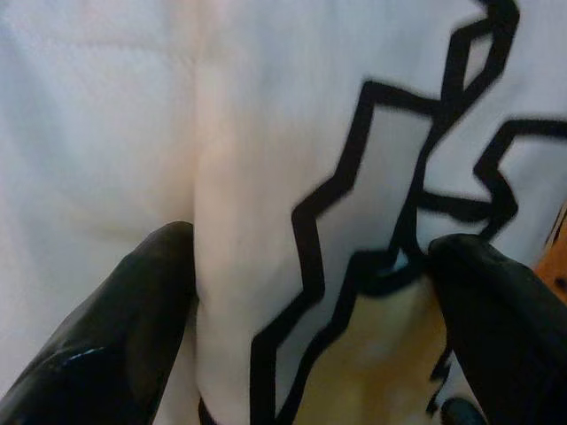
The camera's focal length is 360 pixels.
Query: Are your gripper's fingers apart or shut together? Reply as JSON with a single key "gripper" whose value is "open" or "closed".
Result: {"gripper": "open"}
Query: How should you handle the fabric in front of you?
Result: Pinch a fold of it gently and lift slowly so that it doesn't snag or slip.
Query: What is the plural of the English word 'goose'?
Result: Geese.
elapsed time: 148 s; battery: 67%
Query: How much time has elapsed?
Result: The elapsed time is 148 seconds.
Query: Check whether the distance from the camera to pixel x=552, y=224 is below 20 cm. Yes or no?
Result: yes
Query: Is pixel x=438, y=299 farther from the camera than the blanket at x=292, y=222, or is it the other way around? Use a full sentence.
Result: Of pixel x=438, y=299 and the blanket at x=292, y=222, the more distant from the viewpoint is pixel x=438, y=299.
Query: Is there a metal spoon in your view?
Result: No, there isn't.
